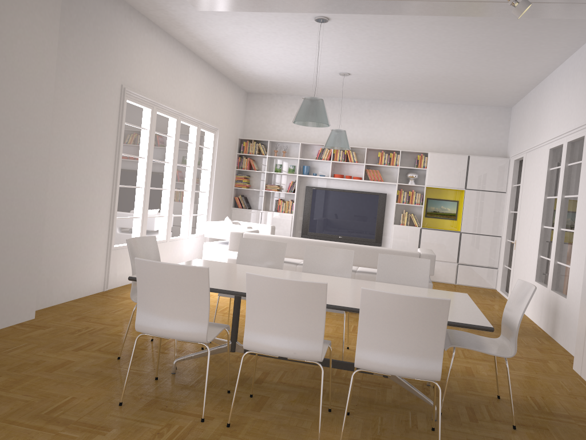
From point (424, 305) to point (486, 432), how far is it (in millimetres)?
1201

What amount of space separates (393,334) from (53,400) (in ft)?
6.90

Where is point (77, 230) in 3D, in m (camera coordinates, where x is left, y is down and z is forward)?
(2.37, 0.23, 5.59)

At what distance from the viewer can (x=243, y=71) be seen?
29.6 ft

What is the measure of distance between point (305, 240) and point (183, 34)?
3407 millimetres

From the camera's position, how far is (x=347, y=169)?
10.4 meters

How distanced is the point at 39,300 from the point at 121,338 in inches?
49.6

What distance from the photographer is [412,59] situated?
7.31 metres

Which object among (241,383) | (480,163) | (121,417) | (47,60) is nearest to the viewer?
(121,417)

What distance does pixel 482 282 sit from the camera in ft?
31.5

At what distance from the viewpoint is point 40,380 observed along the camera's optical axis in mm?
3382

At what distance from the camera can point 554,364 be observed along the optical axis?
16.2ft

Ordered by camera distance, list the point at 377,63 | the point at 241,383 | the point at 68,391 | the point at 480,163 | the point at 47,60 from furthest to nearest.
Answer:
the point at 480,163, the point at 377,63, the point at 47,60, the point at 241,383, the point at 68,391

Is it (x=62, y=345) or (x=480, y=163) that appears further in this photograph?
(x=480, y=163)

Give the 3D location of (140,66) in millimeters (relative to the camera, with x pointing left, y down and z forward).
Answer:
(1964, -1842, 6533)

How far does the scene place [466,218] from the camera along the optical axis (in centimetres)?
966

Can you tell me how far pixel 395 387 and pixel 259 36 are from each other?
4957 millimetres

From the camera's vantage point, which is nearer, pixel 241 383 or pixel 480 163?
pixel 241 383

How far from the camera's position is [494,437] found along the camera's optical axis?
3.19 m

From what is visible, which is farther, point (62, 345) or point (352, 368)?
point (62, 345)

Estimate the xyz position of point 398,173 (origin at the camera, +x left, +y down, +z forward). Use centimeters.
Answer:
(-207, -71, 993)

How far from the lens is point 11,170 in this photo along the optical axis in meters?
4.32

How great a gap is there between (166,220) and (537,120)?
5917 millimetres
